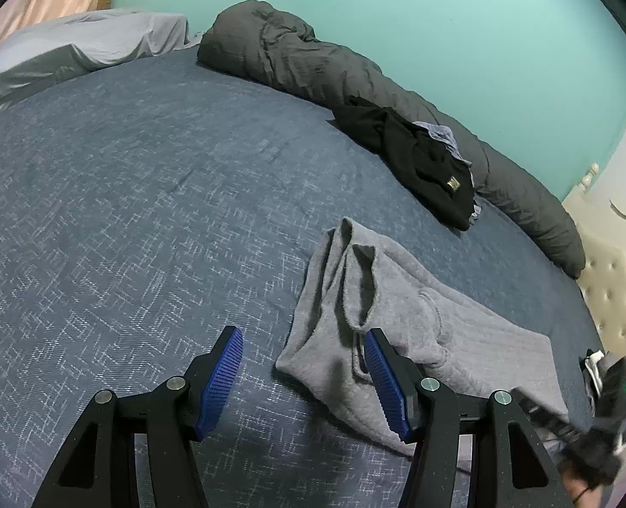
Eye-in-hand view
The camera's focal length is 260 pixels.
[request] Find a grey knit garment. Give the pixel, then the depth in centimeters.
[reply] (412, 311), 18.4 centimetres
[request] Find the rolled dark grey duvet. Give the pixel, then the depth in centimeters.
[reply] (301, 55), 54.3 centimetres
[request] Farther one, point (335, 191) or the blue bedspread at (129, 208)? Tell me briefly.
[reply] Looks like point (335, 191).
